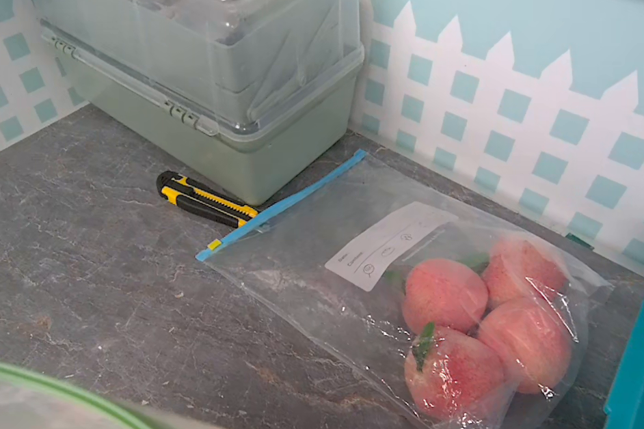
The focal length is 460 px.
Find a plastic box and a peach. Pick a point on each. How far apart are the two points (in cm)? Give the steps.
Plastic box: at (199, 9), depth ≈ 42.6 cm
Peach: at (446, 296), depth ≈ 40.2 cm
Gap across the image ≈ 33.0 cm
Depth gap = 42.6 - 40.2 = 2.4 cm
Straight-line distance = √(gap across the image² + depth gap²) = √(33.0² + 2.4²) = 33.1 cm
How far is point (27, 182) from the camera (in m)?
0.613
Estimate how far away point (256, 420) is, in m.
0.402
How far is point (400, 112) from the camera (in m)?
0.630
